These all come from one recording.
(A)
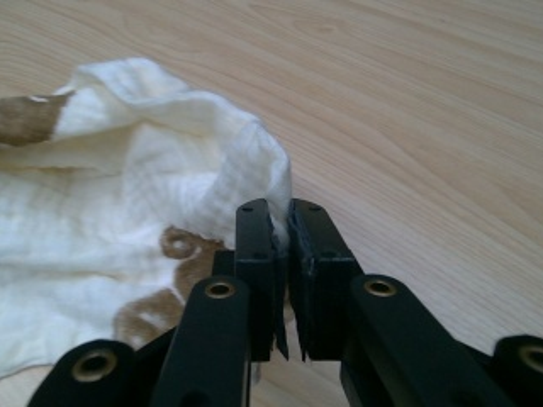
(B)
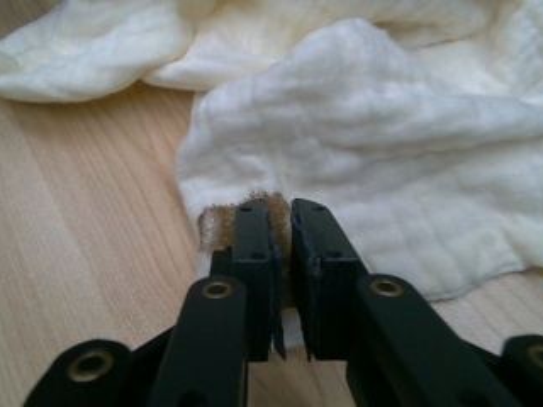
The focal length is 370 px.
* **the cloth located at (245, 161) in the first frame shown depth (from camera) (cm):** 11.7
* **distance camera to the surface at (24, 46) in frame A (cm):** 24.8
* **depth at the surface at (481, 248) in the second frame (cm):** 12.0
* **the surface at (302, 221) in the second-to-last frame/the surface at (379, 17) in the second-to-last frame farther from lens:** surface at (379, 17) in the second-to-last frame
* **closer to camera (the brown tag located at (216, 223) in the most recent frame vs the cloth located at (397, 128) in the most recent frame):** brown tag
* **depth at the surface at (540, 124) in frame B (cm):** 12.6
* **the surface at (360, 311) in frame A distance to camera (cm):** 6.4
